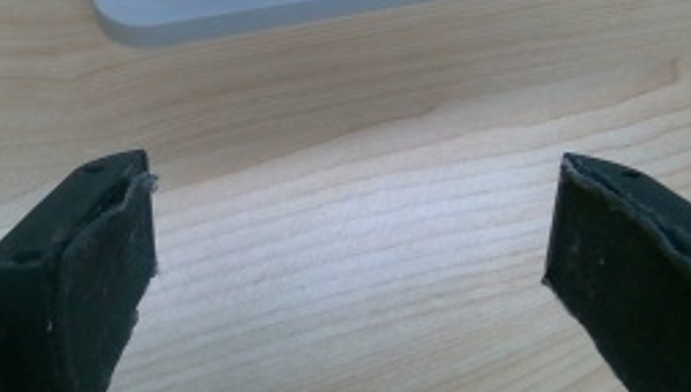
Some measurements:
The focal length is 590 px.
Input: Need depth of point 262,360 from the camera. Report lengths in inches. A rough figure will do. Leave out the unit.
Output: 7
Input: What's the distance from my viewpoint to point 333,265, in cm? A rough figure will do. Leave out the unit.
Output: 20
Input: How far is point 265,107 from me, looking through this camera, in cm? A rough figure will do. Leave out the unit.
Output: 23
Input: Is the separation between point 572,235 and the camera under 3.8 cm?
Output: no
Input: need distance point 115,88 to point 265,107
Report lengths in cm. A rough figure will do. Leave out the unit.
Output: 6
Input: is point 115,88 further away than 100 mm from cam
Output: yes
